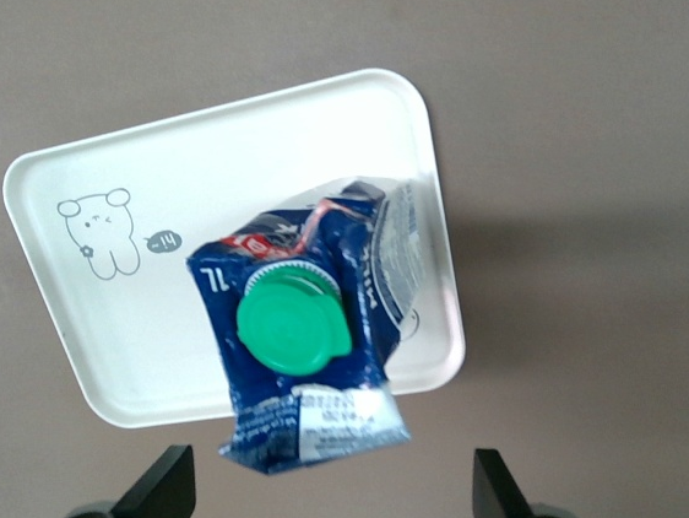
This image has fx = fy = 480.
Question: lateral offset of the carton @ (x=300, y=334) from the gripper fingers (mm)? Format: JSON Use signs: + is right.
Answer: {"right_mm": -11}

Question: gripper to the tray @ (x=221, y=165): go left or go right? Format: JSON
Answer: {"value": "left"}

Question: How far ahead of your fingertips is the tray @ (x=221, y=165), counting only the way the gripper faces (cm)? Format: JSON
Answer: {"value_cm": 17.4}

